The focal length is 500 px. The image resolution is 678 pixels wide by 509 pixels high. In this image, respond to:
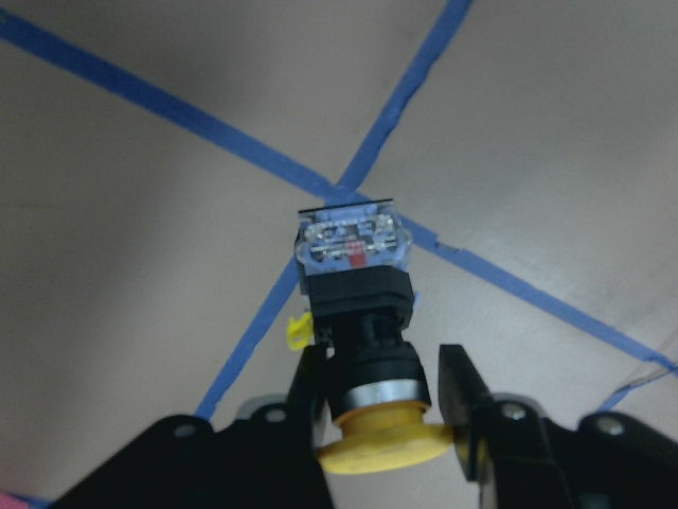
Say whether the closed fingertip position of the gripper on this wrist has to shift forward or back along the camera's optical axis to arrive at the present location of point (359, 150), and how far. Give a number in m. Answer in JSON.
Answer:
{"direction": "forward", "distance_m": 0.057}

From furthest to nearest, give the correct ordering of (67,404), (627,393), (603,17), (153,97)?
(627,393) > (67,404) > (603,17) > (153,97)

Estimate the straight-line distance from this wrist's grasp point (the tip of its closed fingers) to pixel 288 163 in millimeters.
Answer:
101

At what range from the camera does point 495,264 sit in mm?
256

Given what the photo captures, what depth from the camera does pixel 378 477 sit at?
0.306 m

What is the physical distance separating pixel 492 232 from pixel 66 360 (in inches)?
8.24

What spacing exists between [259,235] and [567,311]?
17.8cm

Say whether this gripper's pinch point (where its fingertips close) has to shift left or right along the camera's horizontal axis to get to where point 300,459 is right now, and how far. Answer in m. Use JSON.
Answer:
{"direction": "left", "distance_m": 0.020}

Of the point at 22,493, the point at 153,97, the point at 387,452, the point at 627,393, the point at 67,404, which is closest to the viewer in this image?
the point at 387,452

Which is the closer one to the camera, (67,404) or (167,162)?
(167,162)

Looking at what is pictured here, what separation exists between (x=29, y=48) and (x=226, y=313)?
0.421 ft

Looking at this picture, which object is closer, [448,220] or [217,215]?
[217,215]

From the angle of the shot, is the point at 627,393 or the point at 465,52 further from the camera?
the point at 627,393

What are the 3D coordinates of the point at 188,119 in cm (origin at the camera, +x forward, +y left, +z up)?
(19.8, 6.4, 5.3)

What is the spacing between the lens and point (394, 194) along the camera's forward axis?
229 mm

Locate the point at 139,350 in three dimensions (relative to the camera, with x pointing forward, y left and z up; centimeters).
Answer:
(22.8, 9.6, -4.5)

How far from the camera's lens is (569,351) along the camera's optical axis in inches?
11.53

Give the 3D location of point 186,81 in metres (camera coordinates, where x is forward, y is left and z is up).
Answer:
(0.192, 0.062, 0.067)

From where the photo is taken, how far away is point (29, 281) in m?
0.207

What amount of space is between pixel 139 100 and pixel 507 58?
0.153m

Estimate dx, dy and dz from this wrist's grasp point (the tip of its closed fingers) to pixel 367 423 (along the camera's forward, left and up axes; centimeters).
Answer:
(-3.5, 0.7, -0.4)

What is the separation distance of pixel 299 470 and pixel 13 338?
0.191 metres

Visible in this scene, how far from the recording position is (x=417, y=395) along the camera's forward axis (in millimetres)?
130

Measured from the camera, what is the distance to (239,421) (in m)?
0.111

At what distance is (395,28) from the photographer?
19.9cm

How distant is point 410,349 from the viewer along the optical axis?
0.139m
